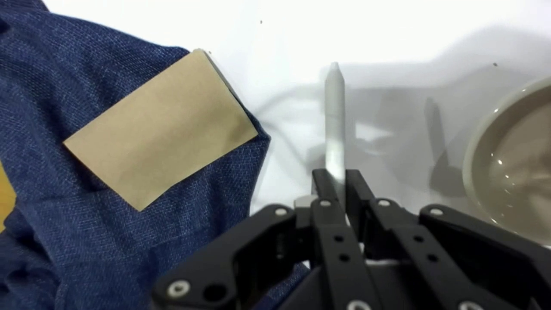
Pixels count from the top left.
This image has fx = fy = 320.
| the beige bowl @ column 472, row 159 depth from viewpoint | 10.5 inches |
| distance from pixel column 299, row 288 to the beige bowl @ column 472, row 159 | 9.5 inches |
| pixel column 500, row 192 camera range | 10.8 inches |
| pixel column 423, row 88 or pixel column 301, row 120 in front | Pixel column 423, row 88 |
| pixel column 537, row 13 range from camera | 9.5 inches |
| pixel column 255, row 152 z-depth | 13.8 inches |
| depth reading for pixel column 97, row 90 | 13.8 inches |
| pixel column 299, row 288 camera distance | 3.4 inches |
